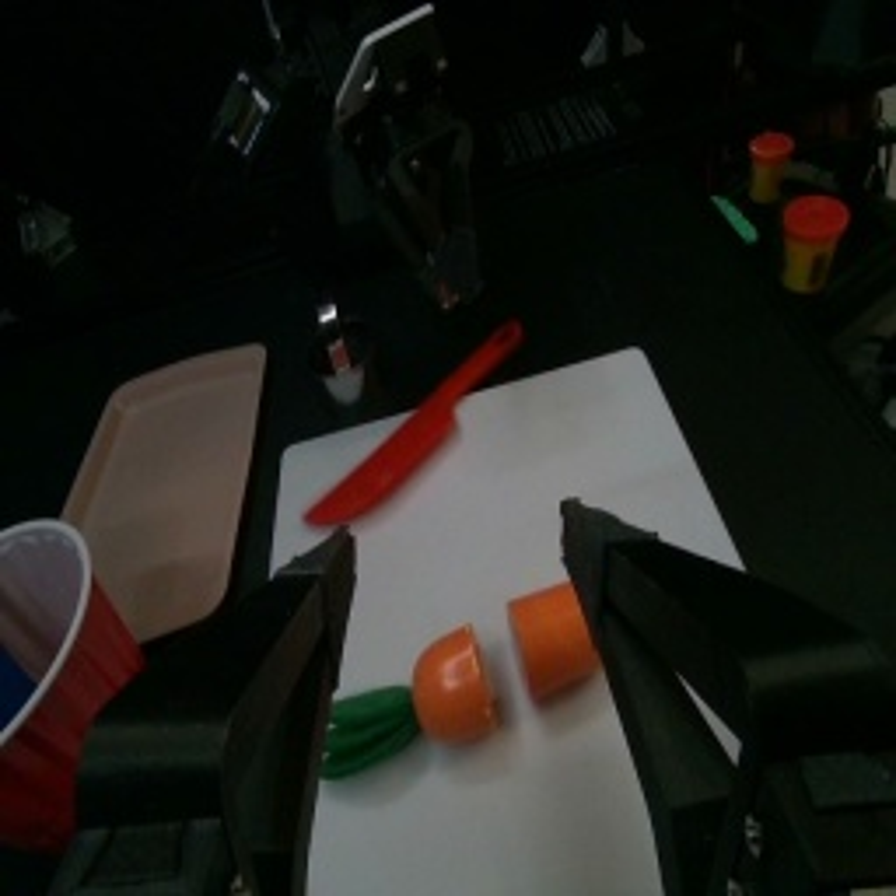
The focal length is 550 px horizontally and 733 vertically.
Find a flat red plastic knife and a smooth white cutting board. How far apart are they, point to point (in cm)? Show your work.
Flat red plastic knife: at (414, 428), depth ≈ 38.5 cm
Smooth white cutting board: at (666, 456), depth ≈ 34.0 cm
Offset in the image plane ≈ 16.0 cm
Depth offset = 38.5 - 34.0 = 4.5 cm
Total distance = √(offset in the image plane² + depth offset²) = √(16.0² + 4.5²) = 16.6 cm
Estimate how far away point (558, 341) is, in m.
0.42
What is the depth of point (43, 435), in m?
0.47
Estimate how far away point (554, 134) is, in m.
0.60
